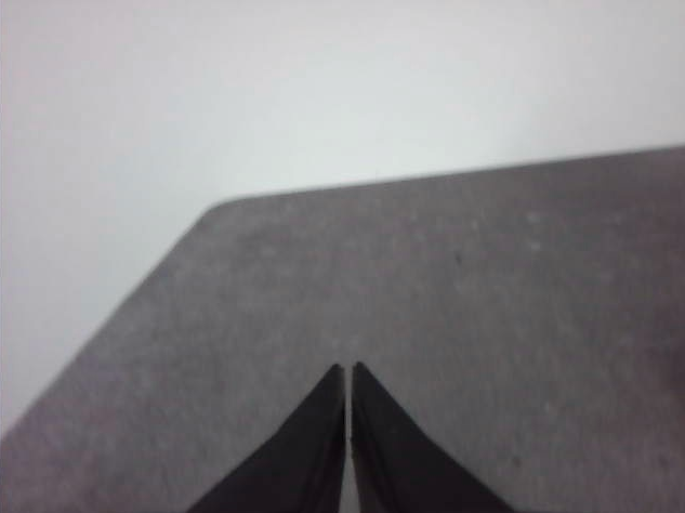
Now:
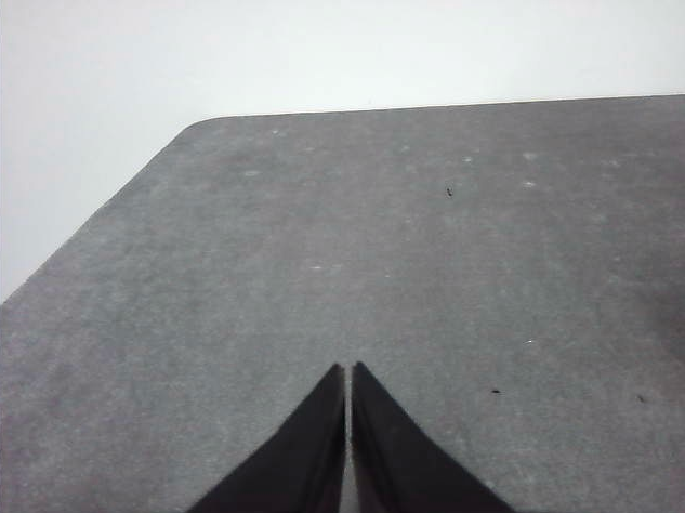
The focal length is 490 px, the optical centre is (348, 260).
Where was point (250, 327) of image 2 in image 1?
[273, 406]
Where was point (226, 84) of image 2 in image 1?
[242, 169]
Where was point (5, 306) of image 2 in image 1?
[41, 397]
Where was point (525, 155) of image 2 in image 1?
[529, 217]
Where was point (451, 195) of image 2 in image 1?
[460, 261]
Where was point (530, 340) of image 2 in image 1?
[547, 404]
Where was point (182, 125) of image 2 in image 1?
[200, 208]
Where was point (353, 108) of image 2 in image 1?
[362, 182]
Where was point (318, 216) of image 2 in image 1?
[334, 290]
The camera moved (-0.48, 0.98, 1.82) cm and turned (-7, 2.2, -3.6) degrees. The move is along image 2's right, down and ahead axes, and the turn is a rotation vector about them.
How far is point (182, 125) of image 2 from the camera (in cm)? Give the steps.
In image 1: (200, 208)
Lens distortion: small
With the camera's turn undone = (200, 208) rotated by (7, -2.2, 3.6) degrees = (181, 135)
Shift in y = 135 - 125 = 10 px
Pixels from centre = 135 - 260 = -125 px
Depth = (focal length * move down - pixels from centre * move ahead) / shift = (490 * 0.98 - (-125) * 1.82) / 10 = (480.2 - (-227.5)) / 10 = 707.7 / 10 = 70.8 cm
